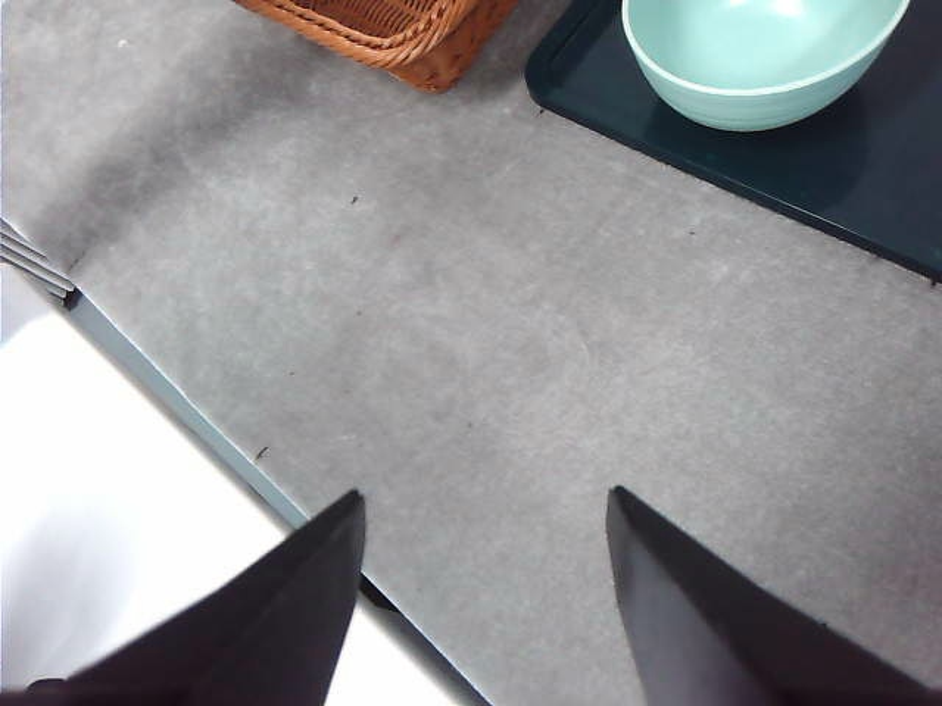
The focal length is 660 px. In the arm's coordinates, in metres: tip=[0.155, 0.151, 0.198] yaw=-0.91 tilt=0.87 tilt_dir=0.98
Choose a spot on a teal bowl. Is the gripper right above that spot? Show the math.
Teal bowl: pixel (738, 65)
Where the gripper would land: (632, 599)
Gap right in the image ~ 0.079 m
Gap up in the image ~ 0.258 m
Image right, in the arm's axes = (cos(yaw), sin(yaw)) = (cos(-0.91), sin(-0.91)) = (0.614, -0.790)
Image up, in the arm's axes = (-sin(yaw), cos(yaw)) = (0.790, 0.614)
Move = gap right * image right + gap up * image up = 0.079 * (0.614, -0.790) + 0.258 * (0.790, 0.614) = (0.252, 0.096) m
Goal = tip + move = (0.155, 0.151) + (0.252, 0.096) = (0.407, 0.247) m
Distance to move = sqrt(0.252**2 + 0.096**2) = 0.270 m
Lined up (within 0.02 m)? 0.270 >= 0.02, so no
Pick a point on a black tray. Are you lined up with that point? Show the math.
Black tray: pixel (855, 169)
Where the gripper would land: (632, 599)
Gap right in the image ~ 0.119 m
Gap up in the image ~ 0.184 m
Image right, in the arm's axes = (cos(yaw), sin(yaw)) = (cos(-0.91), sin(-0.91)) = (0.614, -0.790)
Image up, in the arm's axes = (-sin(yaw), cos(yaw)) = (0.790, 0.614)
Move = gap right * image right + gap up * image up = 0.119 * (0.614, -0.790) + 0.184 * (0.790, 0.614) = (0.218, 0.019) m
Goal = tip + move = (0.155, 0.151) + (0.218, 0.019) = (0.373, 0.170) m
Distance to move = sqrt(0.218**2 + 0.019**2) = 0.219 m
Lined up (within 0.02 m)? 0.219 >= 0.02, so no
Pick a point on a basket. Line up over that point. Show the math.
Basket: pixel (427, 43)
Where the gripper would land: (632, 599)
Gap right in the image ~ -0.071 m
Gap up in the image ~ 0.265 m
Image right, in the arm's axes = (cos(yaw), sin(yaw)) = (cos(-0.91), sin(-0.91)) = (0.614, -0.790)
Image up, in the arm's axes = (-sin(yaw), cos(yaw)) = (0.790, 0.614)
Move = gap right * image right + gap up * image up = -0.071 * (0.614, -0.790) + 0.265 * (0.790, 0.614) = (0.166, 0.219) m
Goal = tip + move = (0.155, 0.151) + (0.166, 0.219) = (0.321, 0.370) m
Distance to move = sqrt(0.166**2 + 0.219**2) = 0.275 m
Lined up to begin with (within 0.02 m)? 0.275 >= 0.02, so no
